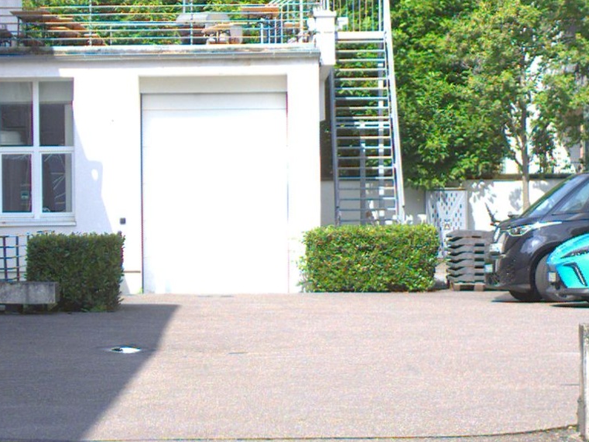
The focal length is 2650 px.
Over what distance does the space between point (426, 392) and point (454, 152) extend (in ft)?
116

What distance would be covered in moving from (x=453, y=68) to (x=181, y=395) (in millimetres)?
36292

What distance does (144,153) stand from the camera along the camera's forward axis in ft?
145

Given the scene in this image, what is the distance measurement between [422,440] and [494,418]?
1.96m

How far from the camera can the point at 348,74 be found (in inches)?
1950

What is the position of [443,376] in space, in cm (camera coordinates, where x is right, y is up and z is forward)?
(120, -126, 2160)

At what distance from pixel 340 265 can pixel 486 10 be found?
48.5 feet

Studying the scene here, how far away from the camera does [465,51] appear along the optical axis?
54.9m

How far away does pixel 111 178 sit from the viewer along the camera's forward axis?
4403 centimetres

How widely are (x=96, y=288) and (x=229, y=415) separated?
17.3 m

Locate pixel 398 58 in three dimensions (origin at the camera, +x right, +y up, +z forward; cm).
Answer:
(206, 319, 5266)

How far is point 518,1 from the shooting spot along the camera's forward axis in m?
55.8

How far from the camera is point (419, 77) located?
55.1 m

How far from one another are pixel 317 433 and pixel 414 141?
33840 mm

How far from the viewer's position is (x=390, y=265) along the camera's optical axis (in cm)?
4206

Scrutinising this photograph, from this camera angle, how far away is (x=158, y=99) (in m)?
44.1

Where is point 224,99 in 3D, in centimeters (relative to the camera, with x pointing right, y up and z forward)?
(-119, 203, 4475)

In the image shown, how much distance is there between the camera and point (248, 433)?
50.7ft
